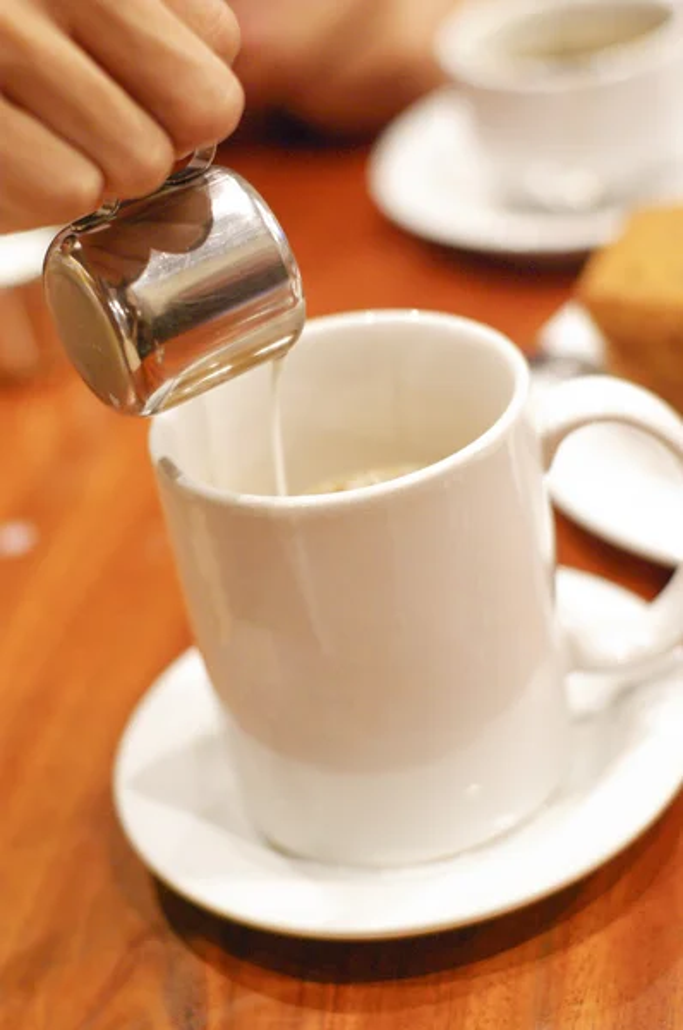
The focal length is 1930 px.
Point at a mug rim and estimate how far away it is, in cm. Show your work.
Pixel: (385, 486)
Edge pixels: (189, 493), (525, 363)
Apparent span = √((525 − 189)² + (493 − 363)²) = 360 px
True span ≈ 7.8 cm
Depth = focal length × true span ÷ apparent span = 1930 × 7.8 ÷ 360 = 41.8 cm
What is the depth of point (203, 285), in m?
0.402
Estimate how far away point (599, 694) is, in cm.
48.8
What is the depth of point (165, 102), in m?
0.395
